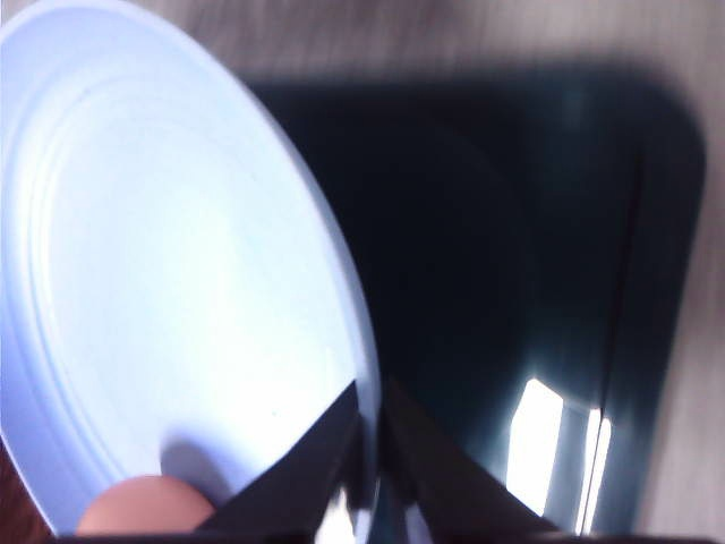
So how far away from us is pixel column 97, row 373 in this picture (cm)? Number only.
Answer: 19.7
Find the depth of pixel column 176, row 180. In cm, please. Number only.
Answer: 14.9
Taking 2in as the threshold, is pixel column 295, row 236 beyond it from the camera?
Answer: yep
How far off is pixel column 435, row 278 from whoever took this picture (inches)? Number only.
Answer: 6.0
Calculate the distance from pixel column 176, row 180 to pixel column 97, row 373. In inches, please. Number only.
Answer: 3.7
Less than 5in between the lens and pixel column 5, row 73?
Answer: nope
